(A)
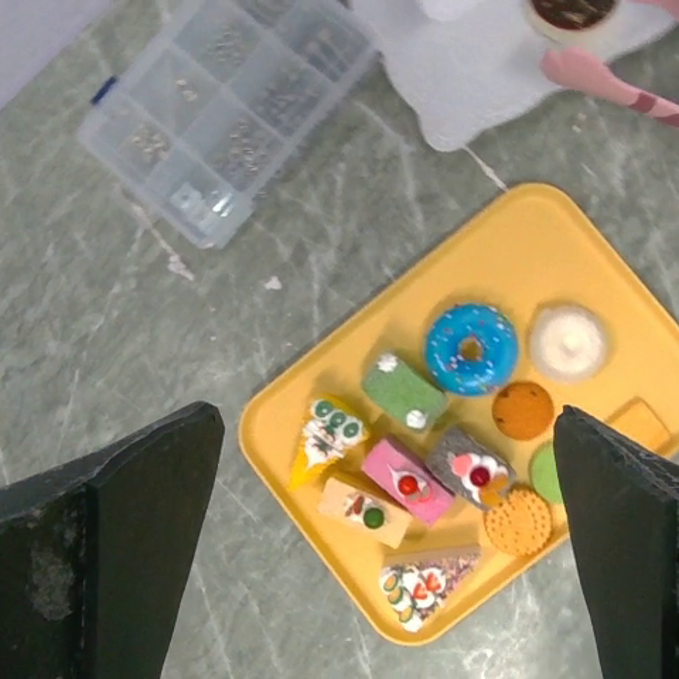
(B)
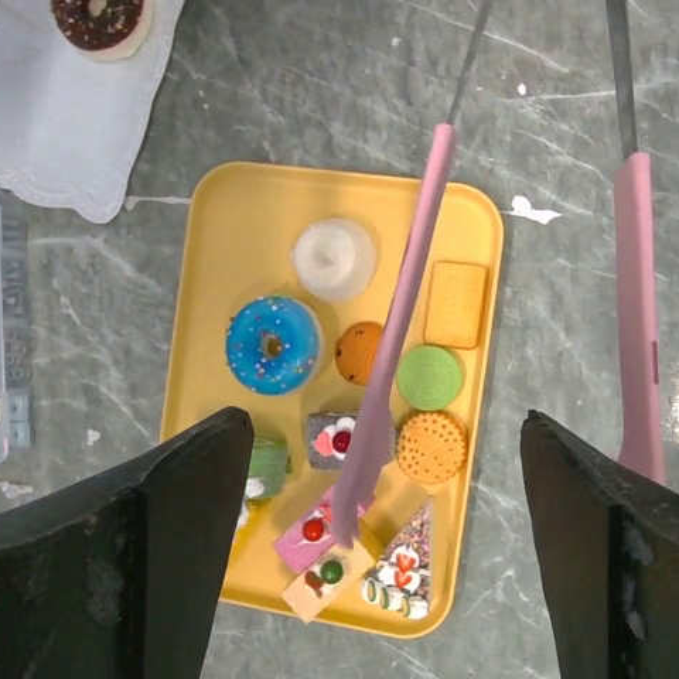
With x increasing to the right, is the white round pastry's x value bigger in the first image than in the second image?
Yes.
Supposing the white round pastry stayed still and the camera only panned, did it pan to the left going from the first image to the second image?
No.
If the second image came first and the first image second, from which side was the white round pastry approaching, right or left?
Left.
